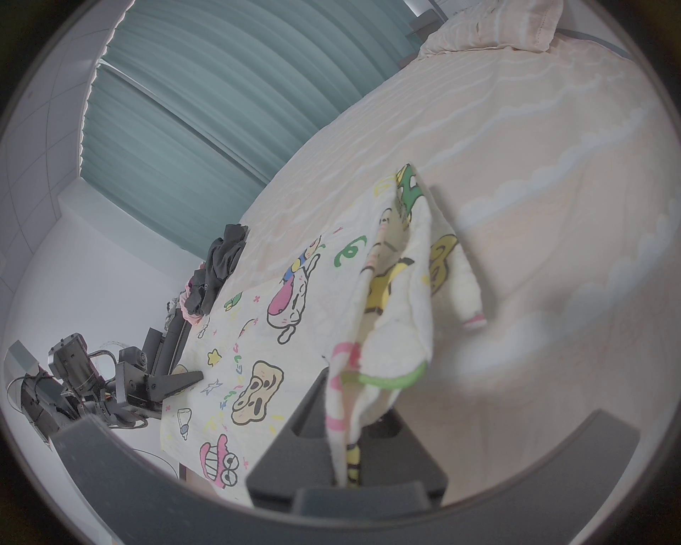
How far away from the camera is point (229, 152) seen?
1.198 metres

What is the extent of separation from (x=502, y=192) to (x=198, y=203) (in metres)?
2.236

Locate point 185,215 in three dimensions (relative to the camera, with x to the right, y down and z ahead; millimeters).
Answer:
(-1718, -640, 1617)

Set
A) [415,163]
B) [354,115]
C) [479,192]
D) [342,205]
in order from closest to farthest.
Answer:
[479,192]
[415,163]
[342,205]
[354,115]

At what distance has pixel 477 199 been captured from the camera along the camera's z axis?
0.091 meters

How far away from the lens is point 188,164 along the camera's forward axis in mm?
1211

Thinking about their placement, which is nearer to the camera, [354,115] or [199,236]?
[354,115]

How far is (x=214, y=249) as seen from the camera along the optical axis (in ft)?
1.755

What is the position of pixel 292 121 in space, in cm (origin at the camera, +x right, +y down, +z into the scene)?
(-34.8, -111.9, 109.5)

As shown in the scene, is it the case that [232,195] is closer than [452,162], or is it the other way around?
[452,162]

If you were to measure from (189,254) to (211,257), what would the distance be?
2.192m

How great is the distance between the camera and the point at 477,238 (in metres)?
0.080

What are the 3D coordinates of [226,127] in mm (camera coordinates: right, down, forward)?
(-885, -1133, 1049)

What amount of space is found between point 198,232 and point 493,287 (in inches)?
98.85

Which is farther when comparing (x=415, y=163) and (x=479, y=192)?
(x=415, y=163)

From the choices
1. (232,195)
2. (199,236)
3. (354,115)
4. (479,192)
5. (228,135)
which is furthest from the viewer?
(199,236)

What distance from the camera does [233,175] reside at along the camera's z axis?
1376 millimetres

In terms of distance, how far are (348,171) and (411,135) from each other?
104 millimetres

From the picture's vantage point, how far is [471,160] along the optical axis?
4.20 inches

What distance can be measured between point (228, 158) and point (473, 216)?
5.930ft

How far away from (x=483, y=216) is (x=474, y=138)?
95 mm

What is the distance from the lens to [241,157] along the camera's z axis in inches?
49.32

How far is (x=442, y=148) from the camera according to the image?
135 mm
